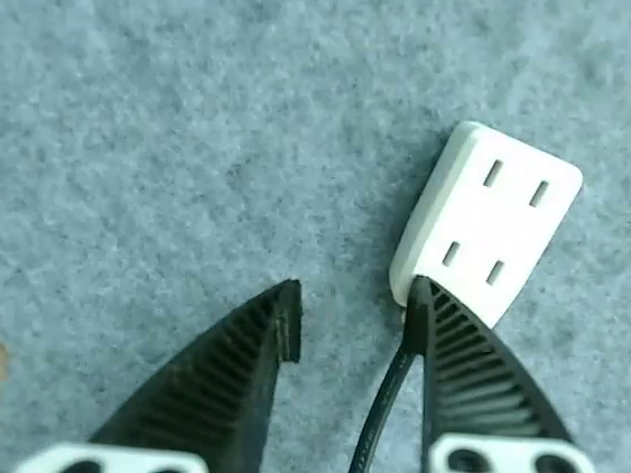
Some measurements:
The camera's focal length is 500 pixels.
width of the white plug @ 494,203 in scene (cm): 3
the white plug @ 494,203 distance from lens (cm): 12
